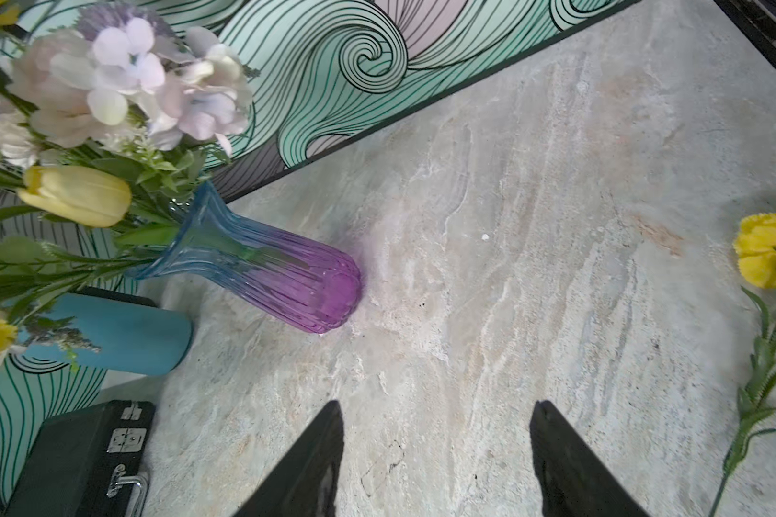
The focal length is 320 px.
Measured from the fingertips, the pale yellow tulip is 24 cm away.
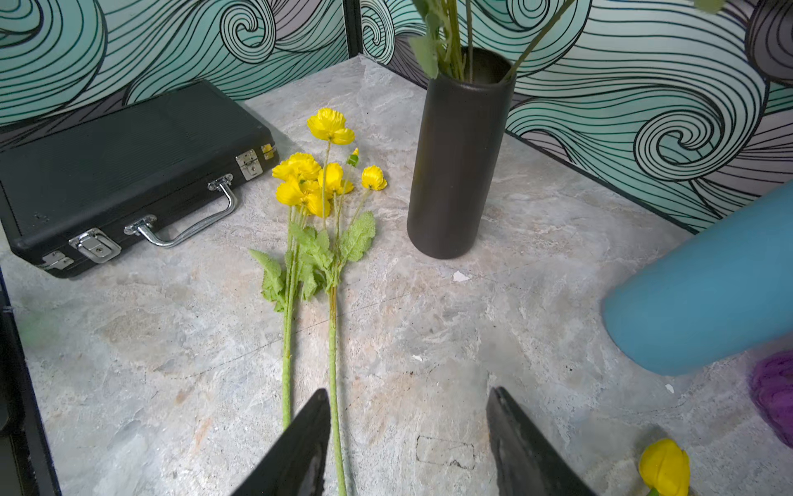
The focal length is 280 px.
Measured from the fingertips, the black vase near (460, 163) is 22 cm away.
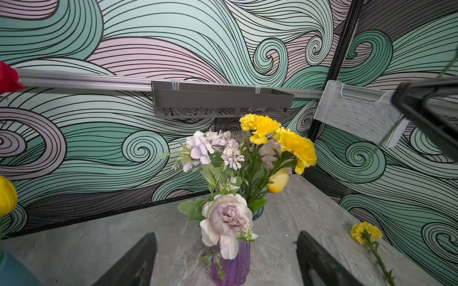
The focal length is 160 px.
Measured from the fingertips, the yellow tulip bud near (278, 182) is 21 cm away.
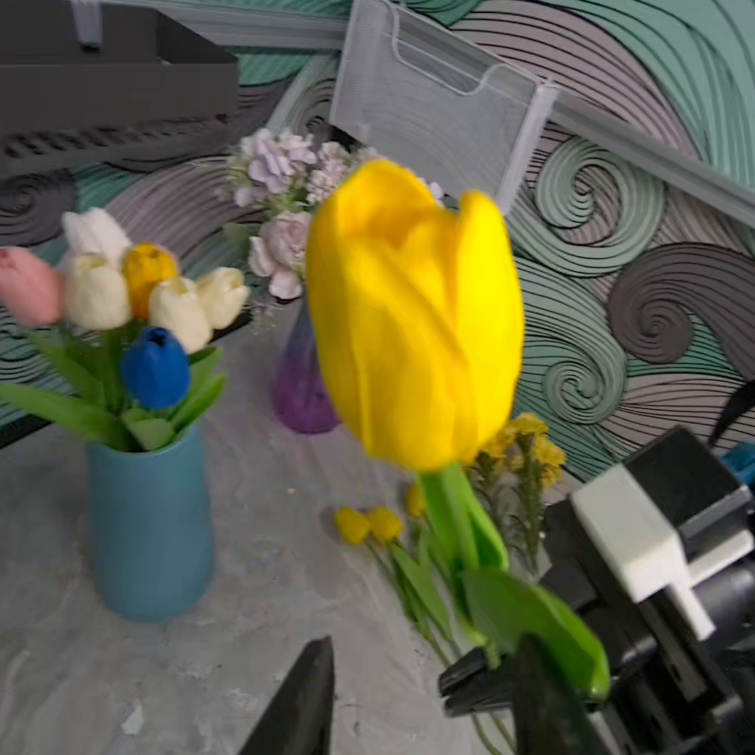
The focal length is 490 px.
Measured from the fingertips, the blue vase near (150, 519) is 33 cm away.
